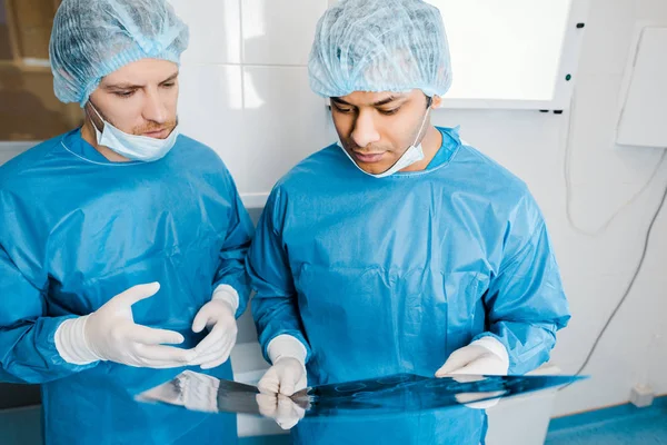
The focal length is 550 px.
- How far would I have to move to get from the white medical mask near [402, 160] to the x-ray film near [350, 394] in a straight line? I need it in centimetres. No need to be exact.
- 34 centimetres
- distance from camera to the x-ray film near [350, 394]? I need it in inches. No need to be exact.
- 28 inches
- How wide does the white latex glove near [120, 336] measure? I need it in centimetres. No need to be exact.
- 10 centimetres
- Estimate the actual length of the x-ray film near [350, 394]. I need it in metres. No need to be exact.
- 0.55 metres
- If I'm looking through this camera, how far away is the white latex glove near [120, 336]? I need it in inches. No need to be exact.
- 29 inches
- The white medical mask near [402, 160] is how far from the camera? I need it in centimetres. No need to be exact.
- 80 centimetres
